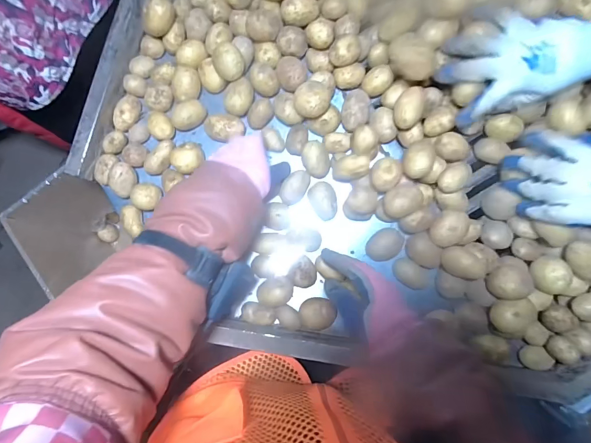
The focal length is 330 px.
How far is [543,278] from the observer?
453 mm

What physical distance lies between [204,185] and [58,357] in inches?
7.30

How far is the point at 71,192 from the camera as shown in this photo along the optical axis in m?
0.67

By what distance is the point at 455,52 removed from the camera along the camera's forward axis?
1.430 ft

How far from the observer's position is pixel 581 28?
0.39 m

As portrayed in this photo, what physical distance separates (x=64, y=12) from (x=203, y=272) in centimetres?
57.5

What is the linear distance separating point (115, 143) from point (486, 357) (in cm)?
61.3

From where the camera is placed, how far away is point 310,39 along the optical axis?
46.9 centimetres

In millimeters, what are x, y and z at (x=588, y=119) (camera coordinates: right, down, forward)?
(368, -129, 449)

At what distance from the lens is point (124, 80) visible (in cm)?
50.5

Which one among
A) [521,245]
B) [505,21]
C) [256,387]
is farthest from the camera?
[521,245]

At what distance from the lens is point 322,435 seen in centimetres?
26.1

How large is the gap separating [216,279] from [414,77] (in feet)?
1.13

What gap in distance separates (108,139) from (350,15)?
41.1 cm

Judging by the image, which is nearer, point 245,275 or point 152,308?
point 152,308

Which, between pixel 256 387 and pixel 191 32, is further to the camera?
pixel 191 32

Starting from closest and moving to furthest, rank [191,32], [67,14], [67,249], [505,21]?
[505,21]
[191,32]
[67,14]
[67,249]

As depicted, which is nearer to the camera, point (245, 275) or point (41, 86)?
point (245, 275)

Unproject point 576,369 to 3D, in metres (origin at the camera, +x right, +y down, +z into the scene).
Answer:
(0.360, 0.191, 0.459)

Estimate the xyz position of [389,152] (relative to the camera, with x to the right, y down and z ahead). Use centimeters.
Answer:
(14.0, -10.5, 51.8)

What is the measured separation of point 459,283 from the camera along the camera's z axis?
1.591 ft

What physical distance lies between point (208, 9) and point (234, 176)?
314 mm

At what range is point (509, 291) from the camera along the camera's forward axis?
0.45m
